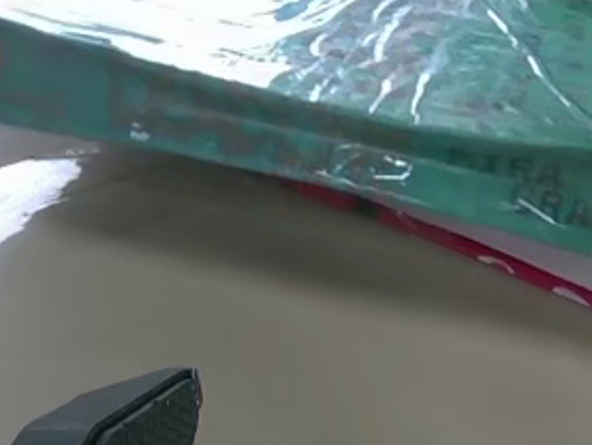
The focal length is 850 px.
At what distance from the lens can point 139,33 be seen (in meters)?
0.236

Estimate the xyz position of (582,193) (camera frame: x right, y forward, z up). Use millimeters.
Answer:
(70, 204, 7)

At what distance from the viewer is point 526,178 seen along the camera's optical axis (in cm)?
20.6

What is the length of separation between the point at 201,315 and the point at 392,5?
118 mm

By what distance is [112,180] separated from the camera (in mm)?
284

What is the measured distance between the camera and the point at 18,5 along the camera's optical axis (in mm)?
238

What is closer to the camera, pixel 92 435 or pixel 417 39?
pixel 92 435

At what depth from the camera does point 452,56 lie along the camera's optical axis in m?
0.246

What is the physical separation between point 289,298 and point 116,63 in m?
0.075

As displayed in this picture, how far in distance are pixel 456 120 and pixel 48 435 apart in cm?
15.4

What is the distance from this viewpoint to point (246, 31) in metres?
0.245

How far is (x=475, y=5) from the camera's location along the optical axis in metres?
0.285

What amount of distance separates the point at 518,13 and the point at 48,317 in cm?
17.5

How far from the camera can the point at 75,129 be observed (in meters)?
0.235

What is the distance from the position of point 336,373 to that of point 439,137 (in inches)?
2.51

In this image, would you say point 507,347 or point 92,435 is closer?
point 92,435

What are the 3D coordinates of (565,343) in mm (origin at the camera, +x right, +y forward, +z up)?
(75, 226, -33)

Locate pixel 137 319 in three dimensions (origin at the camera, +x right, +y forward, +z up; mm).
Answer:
(-41, 226, -26)

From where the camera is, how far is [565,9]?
0.954 feet

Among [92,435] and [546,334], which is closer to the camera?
[92,435]

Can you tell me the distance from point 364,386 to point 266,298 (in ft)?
0.140
